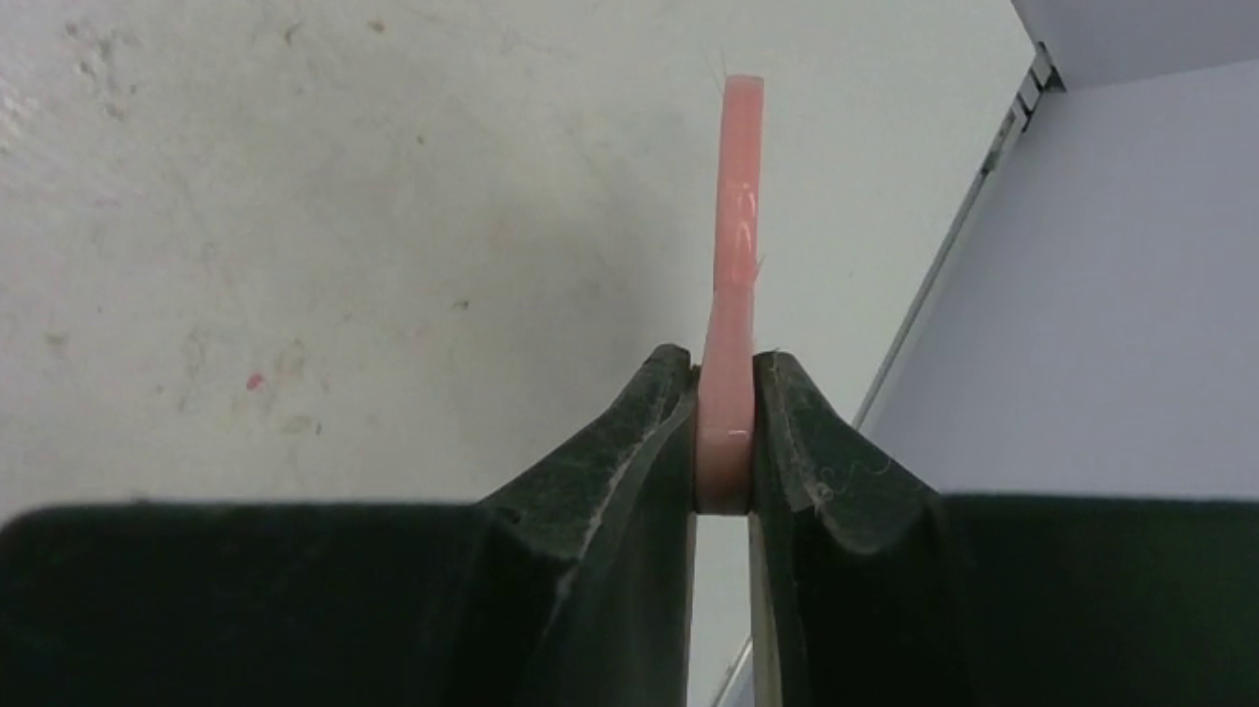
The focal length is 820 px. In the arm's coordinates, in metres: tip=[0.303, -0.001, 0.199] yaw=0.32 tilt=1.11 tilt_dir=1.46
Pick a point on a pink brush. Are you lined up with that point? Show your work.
Pink brush: at (723, 439)
Spot straight below the gripper: (384, 343)
Error right in the picture ≈ -0.018 m (as if seen from straight overhead; perspective puts the point's pixel right of the landing spot)
Error up in the picture ≈ -0.010 m
Picture right, in the arm's axes = (cos(yaw), sin(yaw)) = (cos(0.32), sin(0.32)) = (0.949, 0.315)
Picture up, in the arm's axes = (-sin(yaw), cos(yaw)) = (-0.315, 0.949)
Move = error right · picture right + error up · picture up = -0.018 · (0.949, 0.315) + (-0.010) · (-0.315, 0.949) = (-0.014, -0.015) m
New position = tip + move = (0.303, -0.001) + (-0.014, -0.015) = (0.289, -0.016) m
Length of the move = √((-0.014)² + (-0.015)²) = 0.021 m
Lined up (within 0.02 m)? 0.021 ≥ 0.02, so no
